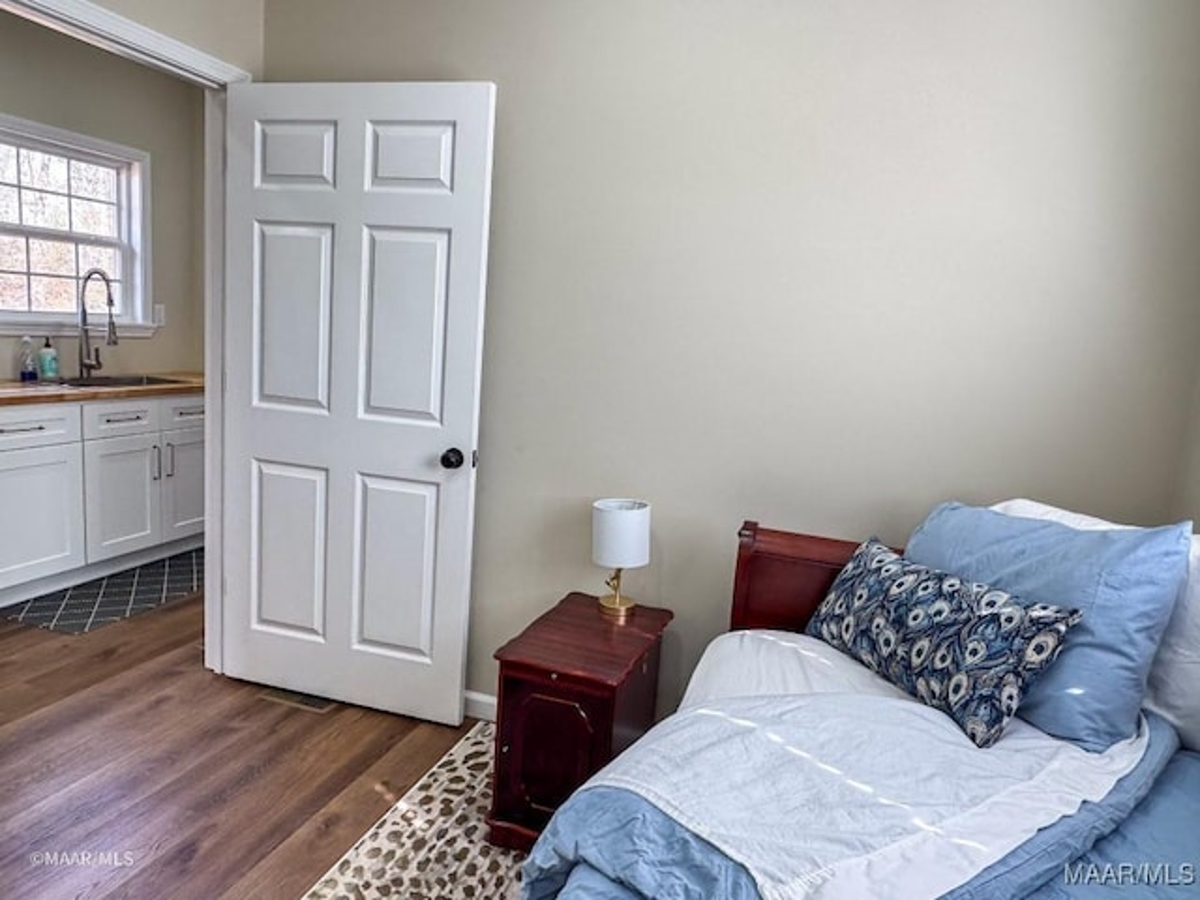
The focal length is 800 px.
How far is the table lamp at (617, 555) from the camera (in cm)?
229.7
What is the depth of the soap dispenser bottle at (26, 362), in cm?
384.0
